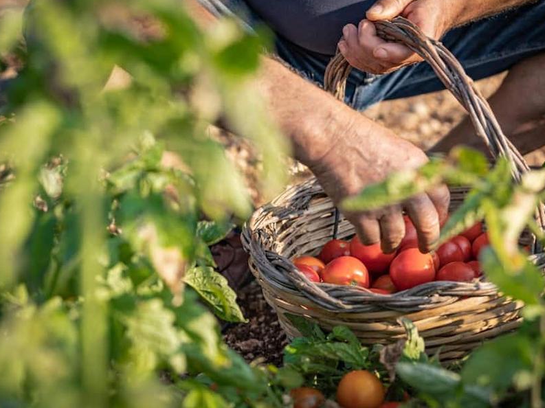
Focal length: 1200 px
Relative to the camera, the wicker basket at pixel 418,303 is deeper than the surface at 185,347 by 0.9 ft.
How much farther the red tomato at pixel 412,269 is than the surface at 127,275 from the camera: 1.4 ft.
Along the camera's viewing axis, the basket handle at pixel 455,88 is 4.5 ft out.
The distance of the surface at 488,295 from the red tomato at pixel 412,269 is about 0.6 ft.
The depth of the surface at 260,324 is 5.5 ft.
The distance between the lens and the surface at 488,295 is 4.3 ft.
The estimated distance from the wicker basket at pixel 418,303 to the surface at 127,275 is 1.2 ft.
